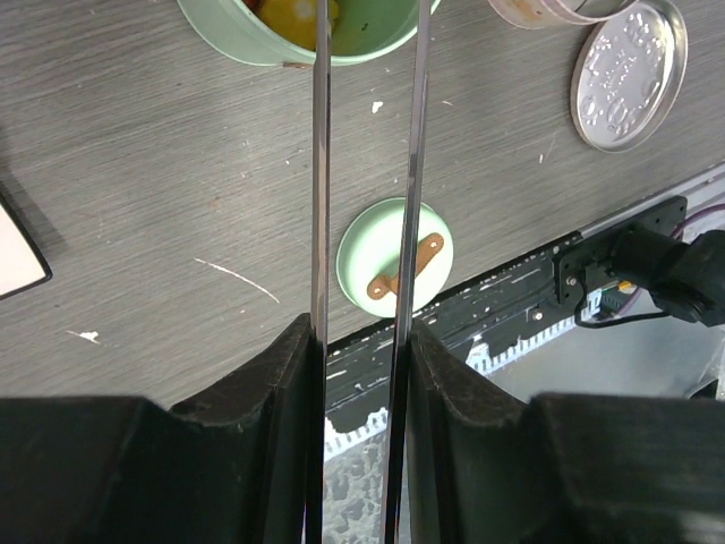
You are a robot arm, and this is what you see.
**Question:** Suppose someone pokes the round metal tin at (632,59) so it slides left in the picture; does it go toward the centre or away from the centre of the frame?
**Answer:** toward the centre

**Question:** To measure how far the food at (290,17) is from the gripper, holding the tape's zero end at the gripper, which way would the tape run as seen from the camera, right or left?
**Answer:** left

